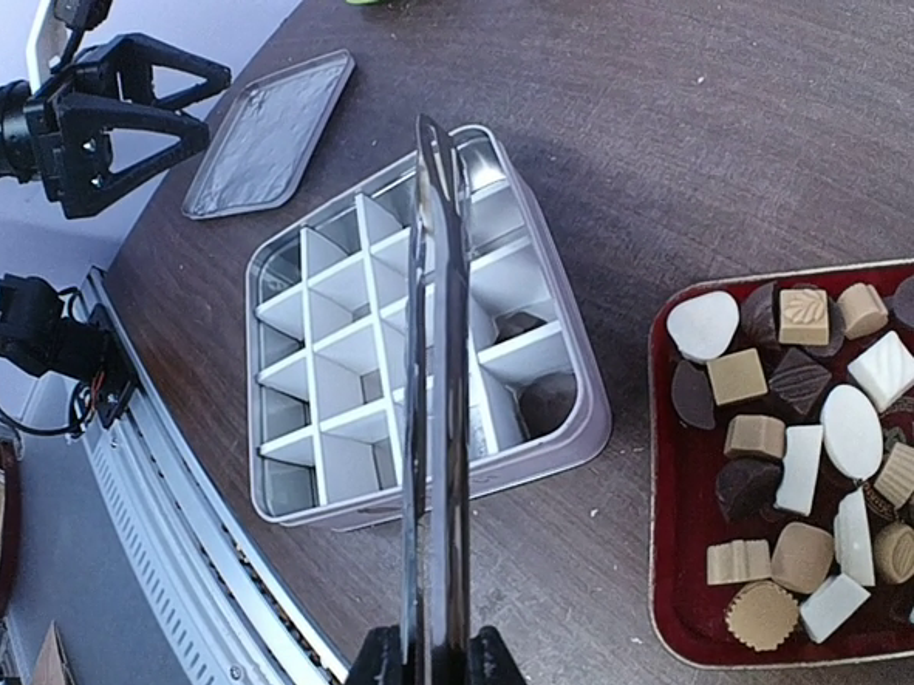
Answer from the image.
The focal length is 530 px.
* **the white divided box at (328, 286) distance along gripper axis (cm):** 24
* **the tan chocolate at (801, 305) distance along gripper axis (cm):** 11
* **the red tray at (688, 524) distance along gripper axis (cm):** 10
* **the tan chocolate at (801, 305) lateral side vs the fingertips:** right
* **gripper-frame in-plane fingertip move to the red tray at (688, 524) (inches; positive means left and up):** -4, -2
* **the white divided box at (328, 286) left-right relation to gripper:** left
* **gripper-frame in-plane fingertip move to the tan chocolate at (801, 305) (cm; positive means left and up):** -15, 4
